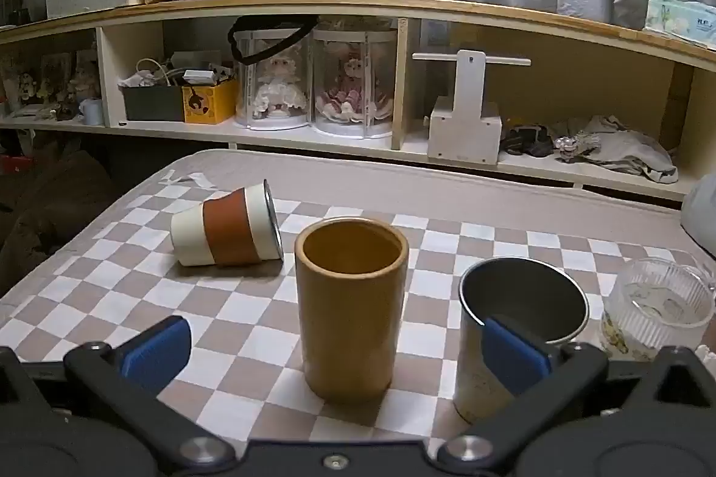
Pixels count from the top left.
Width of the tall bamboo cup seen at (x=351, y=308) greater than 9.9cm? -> no
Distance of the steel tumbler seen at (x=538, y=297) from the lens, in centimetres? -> 29.0cm
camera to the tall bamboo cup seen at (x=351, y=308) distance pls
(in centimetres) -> 26.6cm
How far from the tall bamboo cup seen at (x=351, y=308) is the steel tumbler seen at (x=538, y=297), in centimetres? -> 13.3cm
